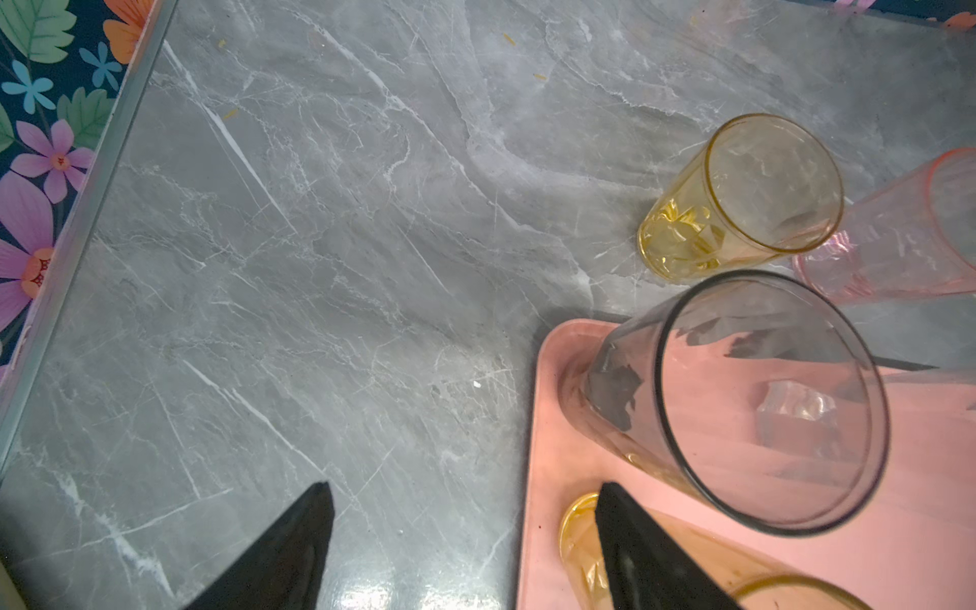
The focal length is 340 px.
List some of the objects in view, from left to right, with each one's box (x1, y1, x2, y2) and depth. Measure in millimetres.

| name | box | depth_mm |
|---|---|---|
| yellow transparent cup | [558, 493, 870, 610] | 106 |
| yellow transparent cup | [637, 114, 844, 283] | 208 |

